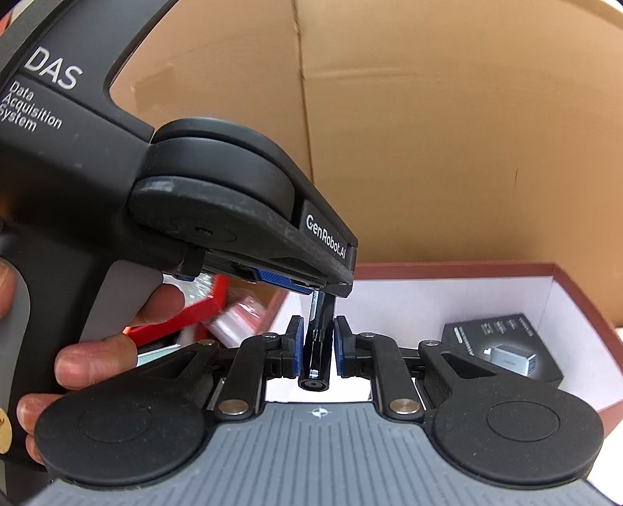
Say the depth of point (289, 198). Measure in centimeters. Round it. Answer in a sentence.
Point (289, 198) appears at a camera distance of 7 centimeters.
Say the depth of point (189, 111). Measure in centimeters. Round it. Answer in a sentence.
Point (189, 111) appears at a camera distance of 26 centimeters.
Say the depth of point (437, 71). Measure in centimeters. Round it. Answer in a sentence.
Point (437, 71) appears at a camera distance of 21 centimeters.
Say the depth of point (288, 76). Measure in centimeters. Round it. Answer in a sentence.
Point (288, 76) appears at a camera distance of 24 centimeters.
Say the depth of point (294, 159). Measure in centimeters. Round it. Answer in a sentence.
Point (294, 159) appears at a camera distance of 28 centimeters.
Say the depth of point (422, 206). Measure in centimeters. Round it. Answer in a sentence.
Point (422, 206) appears at a camera distance of 27 centimeters.
